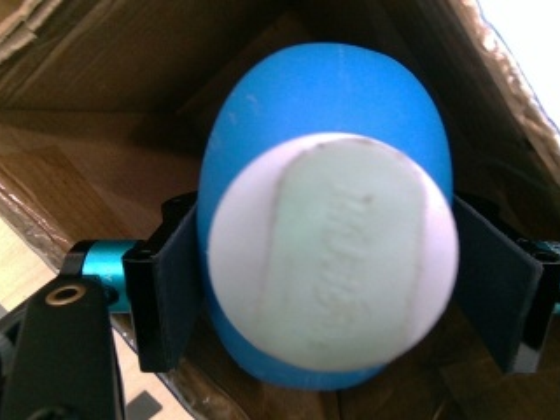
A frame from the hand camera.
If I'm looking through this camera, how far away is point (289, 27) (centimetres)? About 20.5 centimetres
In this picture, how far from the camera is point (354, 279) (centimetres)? About 7.4 centimetres
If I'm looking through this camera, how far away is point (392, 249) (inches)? About 2.5 inches
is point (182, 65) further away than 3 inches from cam Yes
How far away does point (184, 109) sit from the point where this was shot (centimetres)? About 21.9 centimetres
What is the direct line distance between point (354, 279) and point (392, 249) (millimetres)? About 13 millimetres
